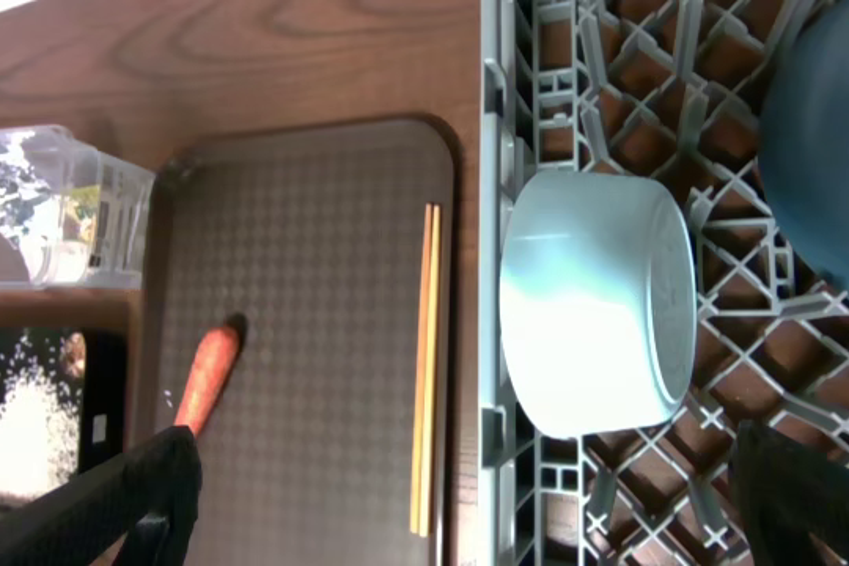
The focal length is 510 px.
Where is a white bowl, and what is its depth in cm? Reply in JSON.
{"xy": [598, 268], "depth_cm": 17.6}
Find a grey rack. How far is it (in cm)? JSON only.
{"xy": [549, 102], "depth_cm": 36.0}
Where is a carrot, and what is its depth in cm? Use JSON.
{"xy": [220, 340], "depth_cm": 42.1}
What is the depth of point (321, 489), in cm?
39.5
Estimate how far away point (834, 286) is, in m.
0.25
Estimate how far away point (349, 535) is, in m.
0.38
